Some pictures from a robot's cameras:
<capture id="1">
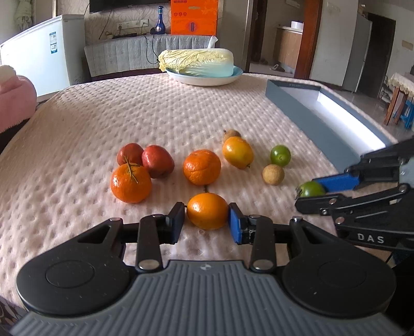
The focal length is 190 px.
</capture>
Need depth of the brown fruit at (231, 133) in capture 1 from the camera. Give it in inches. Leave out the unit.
9.6
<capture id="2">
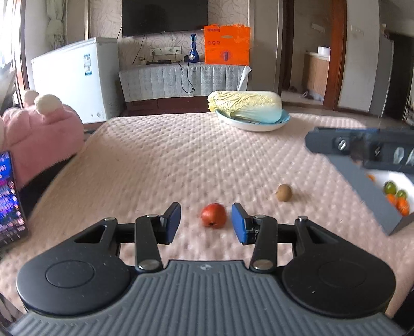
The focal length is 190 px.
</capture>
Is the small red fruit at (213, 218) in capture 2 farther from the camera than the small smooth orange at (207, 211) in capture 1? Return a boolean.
true
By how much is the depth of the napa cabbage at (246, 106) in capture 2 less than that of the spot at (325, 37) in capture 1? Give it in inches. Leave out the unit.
57.2
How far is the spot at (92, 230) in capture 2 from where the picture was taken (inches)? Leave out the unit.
3.1
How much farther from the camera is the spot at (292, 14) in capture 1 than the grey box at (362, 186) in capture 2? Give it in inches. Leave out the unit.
92.5
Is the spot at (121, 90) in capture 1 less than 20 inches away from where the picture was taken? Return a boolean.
true
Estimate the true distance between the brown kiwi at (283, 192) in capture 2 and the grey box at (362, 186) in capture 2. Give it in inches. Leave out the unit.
6.2
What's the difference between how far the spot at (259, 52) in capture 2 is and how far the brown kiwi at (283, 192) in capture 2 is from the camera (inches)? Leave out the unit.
63.1
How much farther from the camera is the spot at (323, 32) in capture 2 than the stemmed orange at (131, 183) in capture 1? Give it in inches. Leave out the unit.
95.6
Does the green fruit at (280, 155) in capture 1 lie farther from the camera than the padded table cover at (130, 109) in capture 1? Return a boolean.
false
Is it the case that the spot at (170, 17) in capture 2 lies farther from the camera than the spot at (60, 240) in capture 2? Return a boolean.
true
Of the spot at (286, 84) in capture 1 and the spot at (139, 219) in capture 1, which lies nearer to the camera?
spot at (139, 219) in capture 1
